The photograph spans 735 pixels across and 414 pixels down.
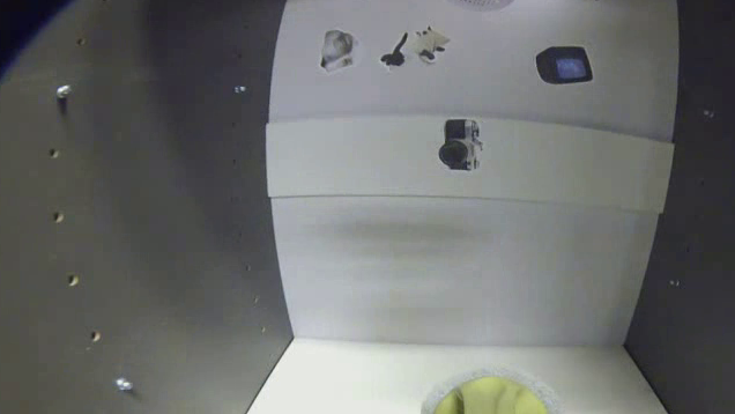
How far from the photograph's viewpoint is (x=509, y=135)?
0.28 meters

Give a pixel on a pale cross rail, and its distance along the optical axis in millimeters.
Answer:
(343,159), 310 millimeters

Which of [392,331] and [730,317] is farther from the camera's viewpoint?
[392,331]

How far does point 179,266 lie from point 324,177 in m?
0.14

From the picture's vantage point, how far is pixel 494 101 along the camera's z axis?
0.28 m

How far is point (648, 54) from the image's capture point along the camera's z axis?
0.773 feet

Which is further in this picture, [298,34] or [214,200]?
[298,34]

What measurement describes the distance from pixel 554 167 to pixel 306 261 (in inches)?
9.01

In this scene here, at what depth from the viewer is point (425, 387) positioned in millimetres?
261

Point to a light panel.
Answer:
(494, 83)

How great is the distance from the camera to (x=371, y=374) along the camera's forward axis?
0.28 m

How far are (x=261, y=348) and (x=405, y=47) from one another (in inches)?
11.86

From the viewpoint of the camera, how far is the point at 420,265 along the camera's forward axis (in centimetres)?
31.6

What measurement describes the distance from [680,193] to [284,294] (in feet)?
1.20

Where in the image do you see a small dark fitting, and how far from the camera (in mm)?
(460, 145), 287 mm

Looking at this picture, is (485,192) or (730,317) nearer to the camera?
(730,317)

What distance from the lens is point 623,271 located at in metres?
0.28

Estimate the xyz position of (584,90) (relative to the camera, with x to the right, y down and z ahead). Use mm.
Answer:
(160, -118, 259)

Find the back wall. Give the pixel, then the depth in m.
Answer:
[459,268], 0.309 m

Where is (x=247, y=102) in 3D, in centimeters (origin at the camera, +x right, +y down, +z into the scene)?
(-10.1, -10.0, 28.8)

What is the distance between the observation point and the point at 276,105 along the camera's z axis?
0.32 m
